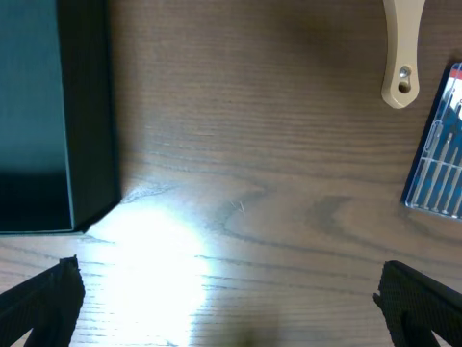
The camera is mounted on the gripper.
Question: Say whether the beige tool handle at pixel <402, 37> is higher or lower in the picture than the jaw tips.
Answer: higher

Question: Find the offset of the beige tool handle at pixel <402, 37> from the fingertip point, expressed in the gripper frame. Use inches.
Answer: right 5.5 inches / up 2.6 inches / forward 8.0 inches

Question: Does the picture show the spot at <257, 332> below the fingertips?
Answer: yes

